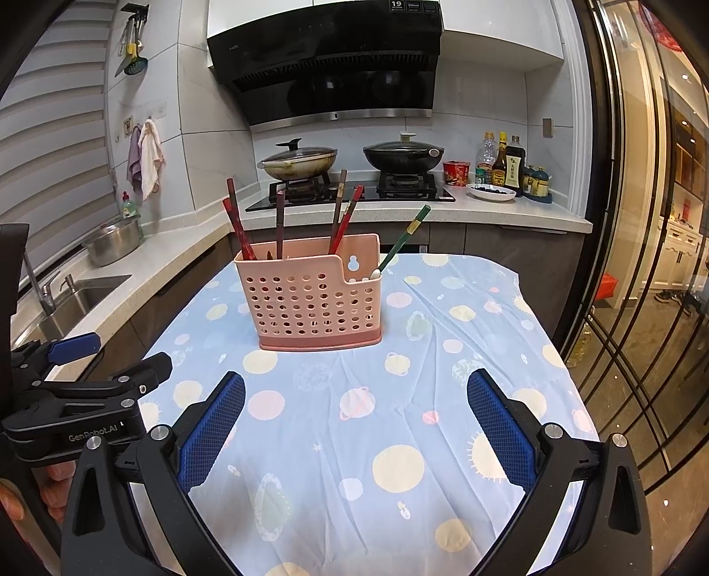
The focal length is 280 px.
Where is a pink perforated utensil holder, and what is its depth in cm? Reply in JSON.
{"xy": [304, 301], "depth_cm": 35.1}
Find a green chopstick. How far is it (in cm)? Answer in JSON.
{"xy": [424, 211], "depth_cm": 28.7}
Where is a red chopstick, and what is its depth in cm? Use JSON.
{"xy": [360, 188], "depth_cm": 33.5}
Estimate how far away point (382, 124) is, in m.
1.14
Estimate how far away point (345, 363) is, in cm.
36.9
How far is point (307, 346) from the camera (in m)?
0.39
